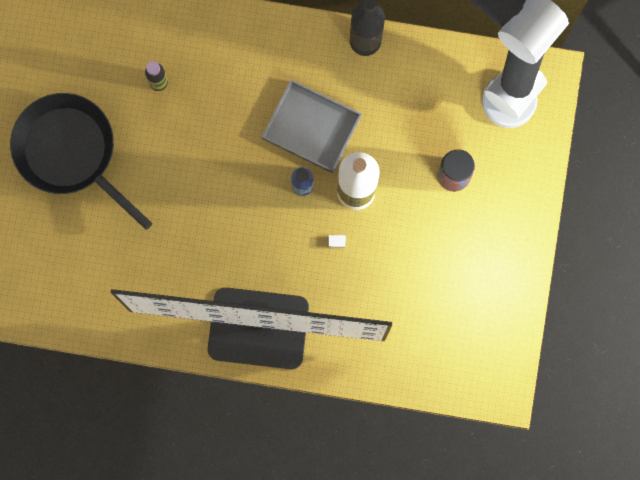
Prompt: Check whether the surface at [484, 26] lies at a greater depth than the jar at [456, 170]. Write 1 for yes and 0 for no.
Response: 1

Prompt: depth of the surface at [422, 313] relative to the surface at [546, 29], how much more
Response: 0.52 m.

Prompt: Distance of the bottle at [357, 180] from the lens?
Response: 3.54 m.

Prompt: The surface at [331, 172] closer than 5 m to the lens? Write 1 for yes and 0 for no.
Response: 1

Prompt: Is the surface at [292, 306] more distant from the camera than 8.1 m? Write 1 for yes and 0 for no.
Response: 0

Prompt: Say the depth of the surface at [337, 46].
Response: 3.86 m.

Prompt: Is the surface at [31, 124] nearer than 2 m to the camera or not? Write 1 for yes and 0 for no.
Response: 0

